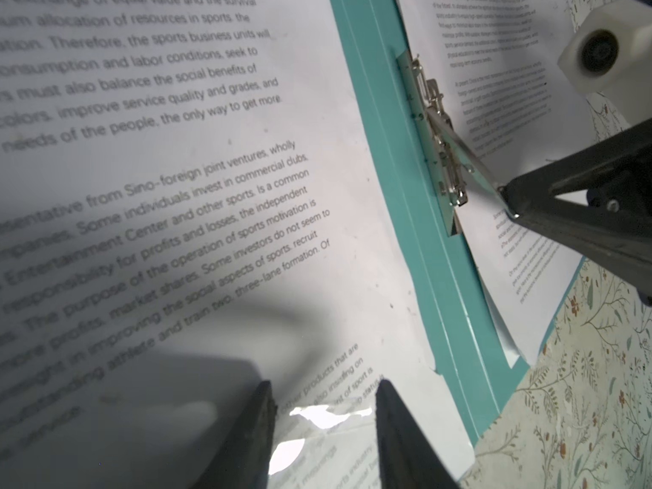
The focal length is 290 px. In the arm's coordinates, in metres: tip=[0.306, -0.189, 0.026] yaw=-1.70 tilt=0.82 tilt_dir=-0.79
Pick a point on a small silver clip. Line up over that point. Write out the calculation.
Small silver clip: at (440, 155)
Spot straight below the gripper: (304, 389)
Gap right in the picture ≈ 0.078 m
Gap up in the picture ≈ 0.098 m
Picture right, in the arm's axes = (cos(yaw), sin(yaw)) = (cos(-1.70), sin(-1.70)) = (-0.129, -0.992)
Picture up, in the arm's axes = (-sin(yaw), cos(yaw)) = (0.992, -0.129)
Move = gap right * picture right + gap up * picture up = 0.078 * (-0.129, -0.992) + 0.098 * (0.992, -0.129) = (0.087, -0.090) m
Goal = tip + move = (0.306, -0.189) + (0.087, -0.090) = (0.393, -0.279) m
Length of the move = sqrt(0.087^2 + (-0.090)^2) = 0.125 m
Already lined up (within 0.02 m)? 0.125 >= 0.02, so no
